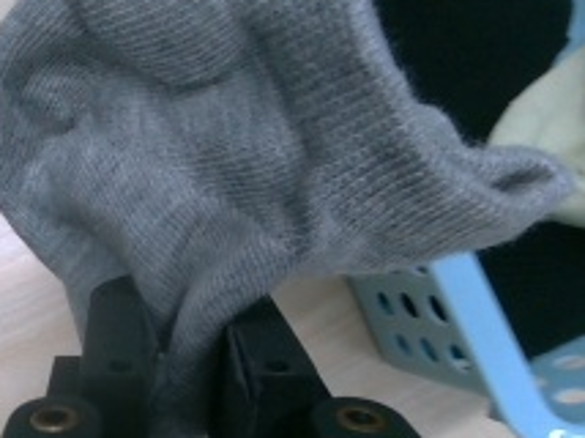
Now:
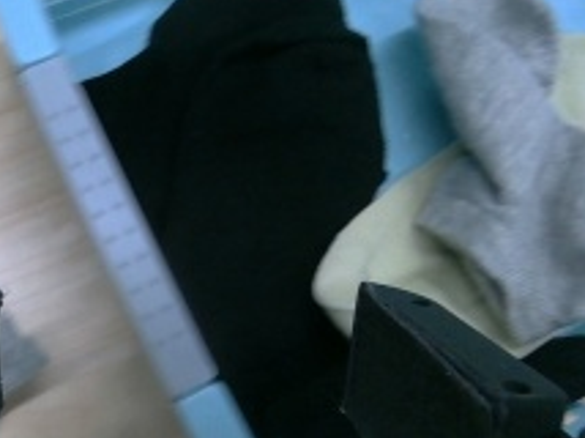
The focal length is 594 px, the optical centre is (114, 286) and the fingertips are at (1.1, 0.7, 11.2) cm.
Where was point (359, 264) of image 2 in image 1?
[531, 133]
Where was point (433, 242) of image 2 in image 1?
out of view
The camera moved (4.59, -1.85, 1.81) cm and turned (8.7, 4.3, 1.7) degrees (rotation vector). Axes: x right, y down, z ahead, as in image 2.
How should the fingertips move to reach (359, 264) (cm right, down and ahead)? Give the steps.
Match in image 1: (531, 133)
Lens distortion: small
Corrected for the turn = (531, 133) rotated by (-8.7, -4.3, -1.7) degrees = (455, 220)
Shift in x = 455 − 359 = 96 px
Pixels from centre = 455 − 114 = 341 px
Depth = (focal length × move right − pixels from centre × move ahead) / shift = (594 × 4.59 − 341 × 1.81) / 96 = (2726.46 − 617.21) / 96 = 2109.25 / 96 = 22.0 cm
Right of the camera = (x − centre x) × depth / focal length = (359 − 114) × 22.0 / 594 = 9.1 cm
Down from the camera = (y − centre y) × depth / focal length = (264 − 286) × 22.0 / 594 = -0.8 cm
Offset = (right, down, depth) − fingertips = (9.1, -0.8, 22.0) − (1.1, 0.7, 11.2) = (8.0, -1.5, 10.8) cm
Between the fingers? no
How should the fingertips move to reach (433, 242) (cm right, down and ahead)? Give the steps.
Match in image 1: out of view, so can't triangulate
Estimated depth ≈ 21.9 cm
Right of the camera = (x − centre x) × depth / focal length = (433 − 114) × 21.9 / 594 = 11.8 cm
Down from the camera = (y − centre y) × depth / focal length = (242 − 286) × 21.9 / 594 = -1.6 cm
Offset = (right, down, depth) − fingertips = (11.8, -1.6, 21.9) − (1.1, 0.7, 11.2) = (10.7, -2.3, 10.7) cm
Between the fingers? no
